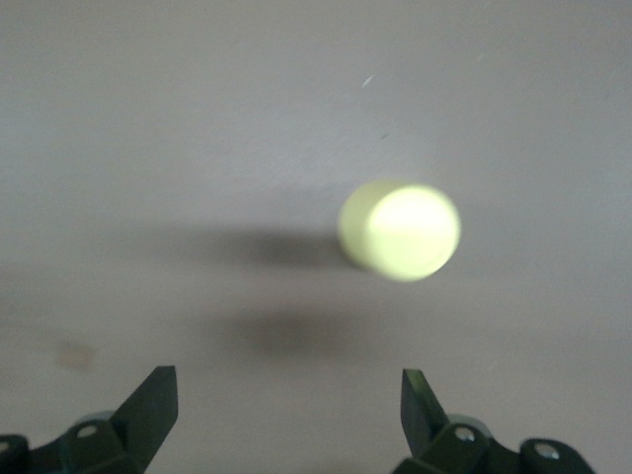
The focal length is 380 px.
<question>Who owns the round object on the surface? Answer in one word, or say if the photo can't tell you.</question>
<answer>Unknown</answer>
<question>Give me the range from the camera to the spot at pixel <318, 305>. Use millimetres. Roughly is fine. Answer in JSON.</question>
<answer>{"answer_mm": 314}</answer>
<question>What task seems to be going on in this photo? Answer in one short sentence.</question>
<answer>A gripper seems to be positioned over a surface to pick up a round, yellow-green object.</answer>
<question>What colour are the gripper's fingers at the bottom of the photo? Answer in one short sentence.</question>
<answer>The gripper's fingers are black.</answer>
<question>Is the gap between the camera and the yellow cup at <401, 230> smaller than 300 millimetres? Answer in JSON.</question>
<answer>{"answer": true}</answer>
